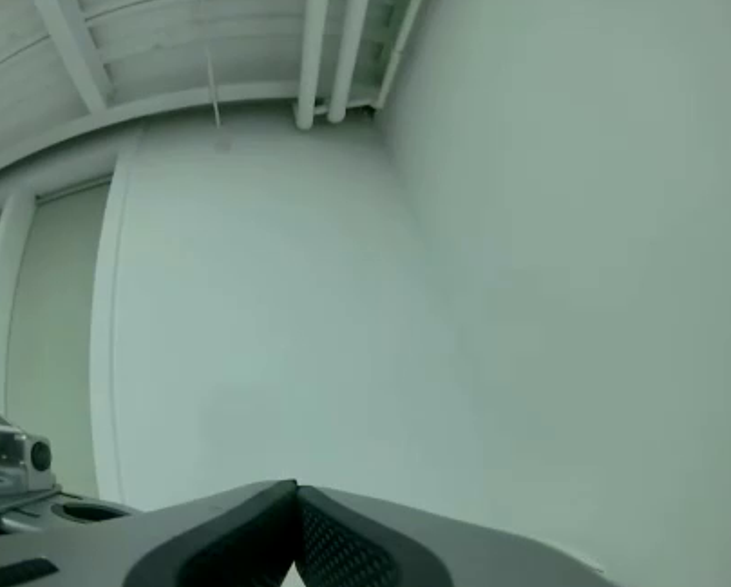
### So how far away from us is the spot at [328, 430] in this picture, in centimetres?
Roughly 84.1 centimetres from the viewpoint.

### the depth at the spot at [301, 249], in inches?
It's about 44.1 inches away.

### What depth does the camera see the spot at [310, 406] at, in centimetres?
Maybe 85.8 centimetres.

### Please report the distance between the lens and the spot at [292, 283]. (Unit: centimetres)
104.1 centimetres, roughly.

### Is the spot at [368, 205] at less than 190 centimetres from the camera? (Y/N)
Y.

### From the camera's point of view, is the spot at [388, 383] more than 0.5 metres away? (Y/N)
Y.

